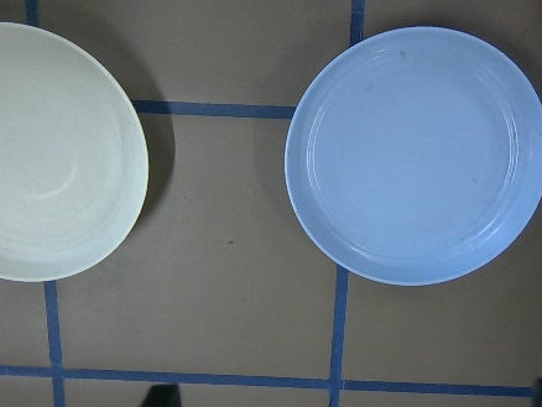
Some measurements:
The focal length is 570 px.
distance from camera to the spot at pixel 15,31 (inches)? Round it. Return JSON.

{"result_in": 17}

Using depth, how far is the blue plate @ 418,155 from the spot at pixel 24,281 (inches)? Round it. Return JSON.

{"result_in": 14}

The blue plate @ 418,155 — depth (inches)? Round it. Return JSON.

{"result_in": 17}

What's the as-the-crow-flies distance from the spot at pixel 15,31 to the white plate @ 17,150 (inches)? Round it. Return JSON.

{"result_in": 4}

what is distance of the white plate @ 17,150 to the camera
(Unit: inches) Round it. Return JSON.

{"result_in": 18}

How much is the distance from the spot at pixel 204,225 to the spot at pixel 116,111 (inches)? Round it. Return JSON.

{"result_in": 4}

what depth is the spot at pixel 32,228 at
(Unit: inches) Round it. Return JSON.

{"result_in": 19}

